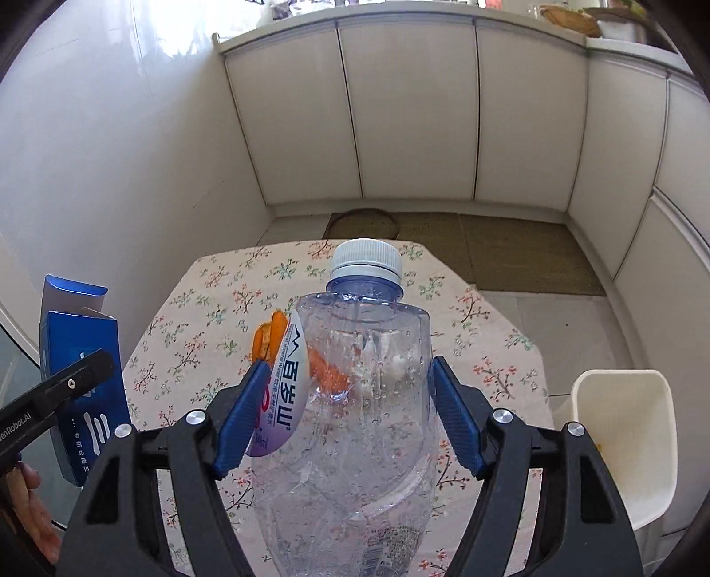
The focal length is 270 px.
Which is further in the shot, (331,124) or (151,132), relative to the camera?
(331,124)

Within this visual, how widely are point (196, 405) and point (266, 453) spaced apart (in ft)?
0.889

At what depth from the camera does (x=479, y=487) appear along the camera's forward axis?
18.6cm

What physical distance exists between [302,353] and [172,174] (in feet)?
2.364

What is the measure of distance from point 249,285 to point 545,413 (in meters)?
0.438

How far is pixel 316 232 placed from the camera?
98.6 cm

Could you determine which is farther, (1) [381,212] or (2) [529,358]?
(1) [381,212]

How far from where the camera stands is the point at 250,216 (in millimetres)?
940

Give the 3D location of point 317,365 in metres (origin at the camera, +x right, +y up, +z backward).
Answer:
(-0.011, -0.024, -0.088)

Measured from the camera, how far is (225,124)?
2.329 feet

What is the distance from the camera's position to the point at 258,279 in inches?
16.30

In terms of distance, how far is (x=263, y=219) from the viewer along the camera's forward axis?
1.037 metres

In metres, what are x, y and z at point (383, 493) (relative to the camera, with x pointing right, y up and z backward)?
(0.012, -0.069, -0.076)

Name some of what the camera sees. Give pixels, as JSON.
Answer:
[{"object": "white bin", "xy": [630, 426]}, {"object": "clear plastic water bottle", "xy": [355, 400]}]

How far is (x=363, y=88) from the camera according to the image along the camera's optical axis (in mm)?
648

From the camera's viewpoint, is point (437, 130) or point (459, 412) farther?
point (437, 130)

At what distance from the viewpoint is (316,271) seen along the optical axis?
0.409 metres

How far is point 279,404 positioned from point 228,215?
871mm
